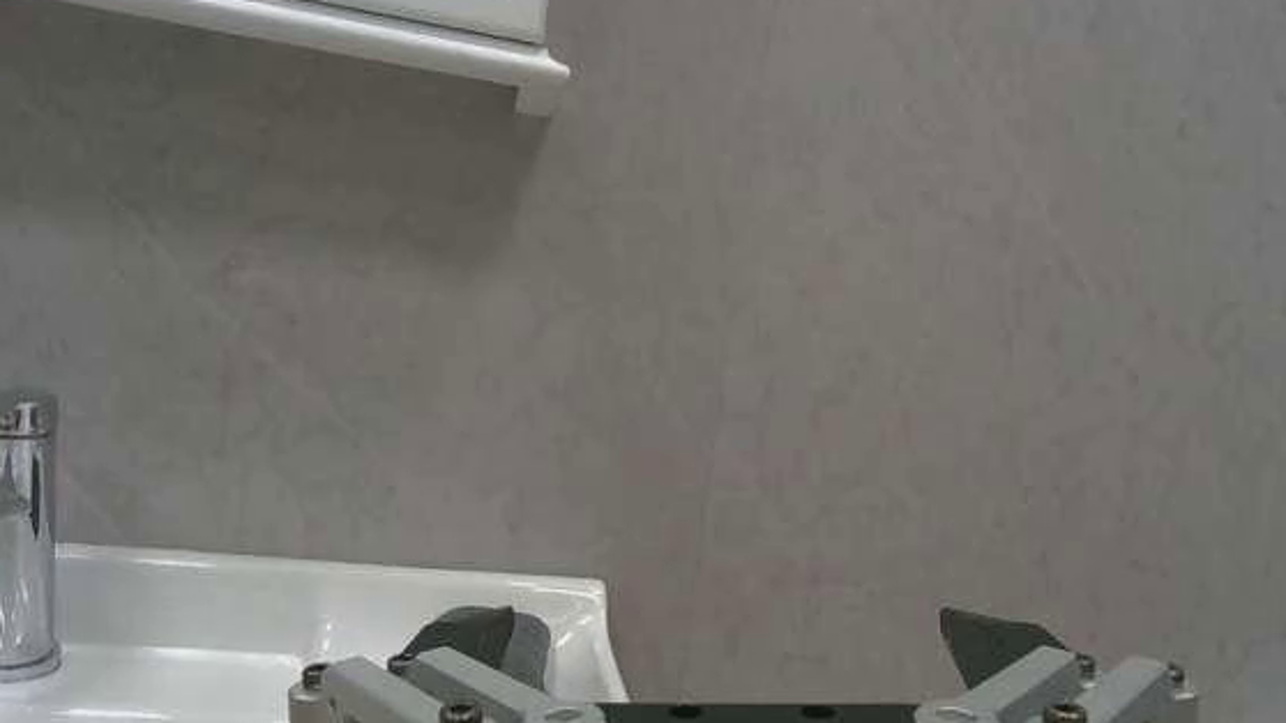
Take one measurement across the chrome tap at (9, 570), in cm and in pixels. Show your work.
True size ~ 19.3 cm
Opposite edges: (6, 392), (11, 680)
Size in the image = sqrt((11 - 6)**2 + (680 - 392)**2) = 288 px
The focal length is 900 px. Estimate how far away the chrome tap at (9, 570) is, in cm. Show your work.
Depth = focal length * true size / size in the image = 900 * 19.3 / 288 = 60.3 cm
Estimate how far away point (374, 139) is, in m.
0.66
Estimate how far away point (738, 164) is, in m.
0.72
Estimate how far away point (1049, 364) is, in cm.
80.5
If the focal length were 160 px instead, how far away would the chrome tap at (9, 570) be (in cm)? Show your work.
Depth = focal length * true size / size in the image = 160 * 19.3 / 288 = 10.7 cm
